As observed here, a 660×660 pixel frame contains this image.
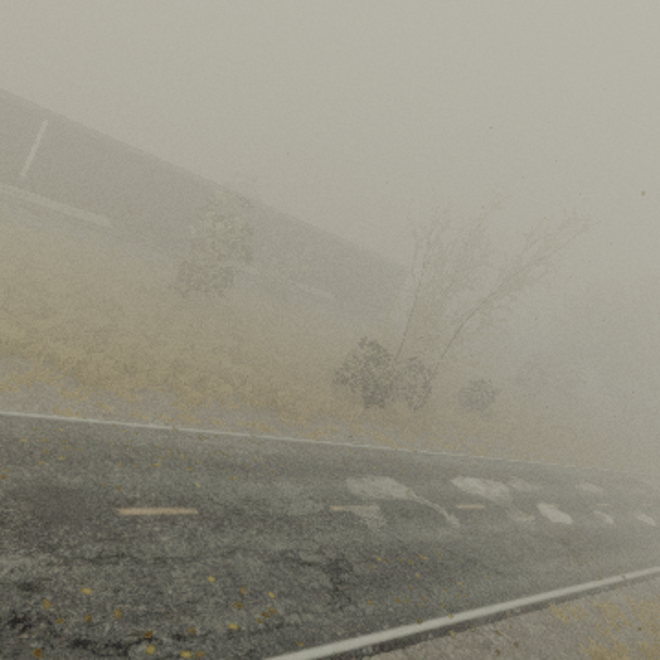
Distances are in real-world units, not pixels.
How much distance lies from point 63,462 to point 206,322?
14.1 metres

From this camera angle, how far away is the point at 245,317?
99.3 feet

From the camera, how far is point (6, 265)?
21838 millimetres

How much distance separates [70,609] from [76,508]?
232 centimetres

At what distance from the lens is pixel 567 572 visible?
16803 millimetres

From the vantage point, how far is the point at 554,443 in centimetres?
3283

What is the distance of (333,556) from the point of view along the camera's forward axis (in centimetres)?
1274

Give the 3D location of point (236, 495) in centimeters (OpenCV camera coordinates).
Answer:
(-191, 354, 1349)

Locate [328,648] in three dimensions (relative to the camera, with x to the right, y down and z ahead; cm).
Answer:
(6, 521, 1025)

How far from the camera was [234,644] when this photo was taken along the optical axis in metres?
9.53

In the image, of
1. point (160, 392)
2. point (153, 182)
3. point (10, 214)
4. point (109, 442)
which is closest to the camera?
point (109, 442)

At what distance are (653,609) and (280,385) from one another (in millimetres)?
14243

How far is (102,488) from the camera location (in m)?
11.9

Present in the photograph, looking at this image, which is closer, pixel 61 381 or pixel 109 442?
pixel 109 442

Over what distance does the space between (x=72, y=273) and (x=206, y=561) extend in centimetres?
1745

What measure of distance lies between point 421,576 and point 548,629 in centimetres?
347

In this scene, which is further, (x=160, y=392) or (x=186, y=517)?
(x=160, y=392)

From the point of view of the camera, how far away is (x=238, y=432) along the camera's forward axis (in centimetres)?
1706

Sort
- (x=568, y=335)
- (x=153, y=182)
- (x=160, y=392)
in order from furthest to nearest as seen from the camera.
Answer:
(x=568, y=335), (x=153, y=182), (x=160, y=392)

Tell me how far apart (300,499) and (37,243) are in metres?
19.4

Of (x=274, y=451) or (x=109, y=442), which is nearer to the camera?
(x=109, y=442)

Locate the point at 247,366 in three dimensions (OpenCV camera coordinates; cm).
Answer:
(-281, 126, 2205)

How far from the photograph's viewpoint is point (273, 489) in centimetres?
1439
